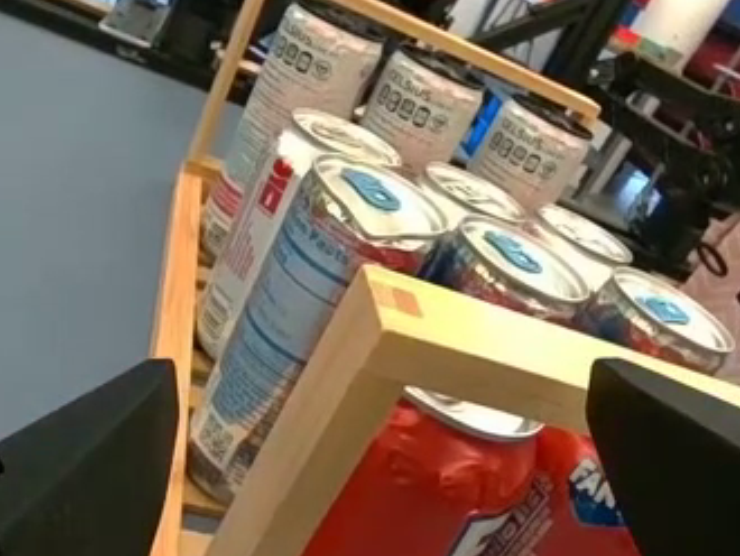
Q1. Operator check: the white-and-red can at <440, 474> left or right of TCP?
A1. Right.

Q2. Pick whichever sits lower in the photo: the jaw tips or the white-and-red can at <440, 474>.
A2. The white-and-red can at <440, 474>.

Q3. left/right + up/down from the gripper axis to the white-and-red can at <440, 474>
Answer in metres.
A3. Right: 0.020 metres, down: 0.055 metres.

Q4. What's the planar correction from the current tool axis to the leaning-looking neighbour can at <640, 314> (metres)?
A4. Right: 0.109 metres, down: 0.054 metres.

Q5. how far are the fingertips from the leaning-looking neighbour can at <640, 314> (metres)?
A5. 0.192 metres.

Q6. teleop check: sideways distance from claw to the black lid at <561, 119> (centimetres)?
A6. Right: 13.4 centimetres.

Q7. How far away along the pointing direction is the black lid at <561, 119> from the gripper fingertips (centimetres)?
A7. 33.6 centimetres.

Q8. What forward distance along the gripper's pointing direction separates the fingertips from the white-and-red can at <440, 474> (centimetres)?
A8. 5.4 centimetres.

